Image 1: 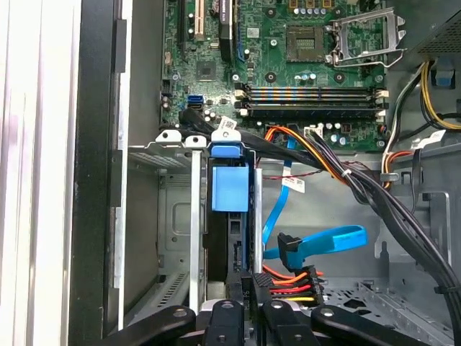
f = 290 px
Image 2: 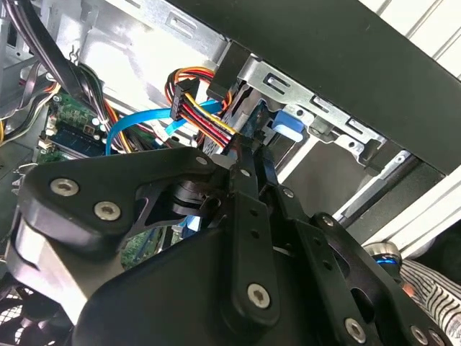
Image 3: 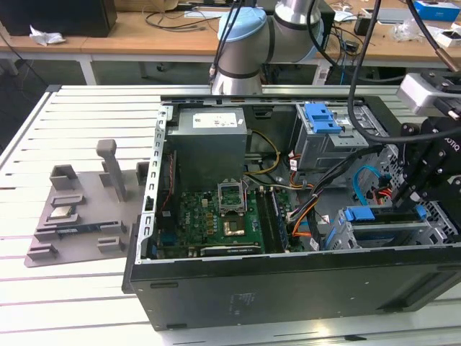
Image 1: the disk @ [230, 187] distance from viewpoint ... 6.6 inches.
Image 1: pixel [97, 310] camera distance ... 5.9 inches.
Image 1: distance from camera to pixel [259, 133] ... 12.2 inches.
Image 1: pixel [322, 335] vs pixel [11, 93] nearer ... Pixel [322, 335].
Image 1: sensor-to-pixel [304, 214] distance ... 12.7 inches.
